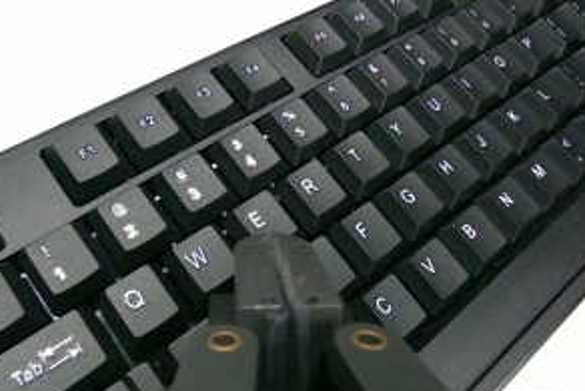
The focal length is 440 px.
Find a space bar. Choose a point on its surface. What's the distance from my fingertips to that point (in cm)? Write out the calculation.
Where the fingertips would meet: at (271, 269), depth ≈ 11.4 cm
Space bar: at (477, 335), depth ≈ 11.6 cm
Ahead = object depth - fingertip depth = 11.6 - 11.4 = 0.2 cm
Right of the fingertips ≈ 5.6 cm
Down from the fingertips ≈ 1.8 cm
Distance = sqrt(ahead^2 + right^2 + down^2) = sqrt(0.2^2 + 5.6^2 + 1.8^2) = 5.9 cm
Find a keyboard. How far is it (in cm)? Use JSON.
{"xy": [359, 179], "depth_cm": 12.5}
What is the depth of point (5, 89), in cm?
14.2
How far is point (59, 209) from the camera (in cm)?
10.9
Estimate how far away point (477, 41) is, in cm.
15.7
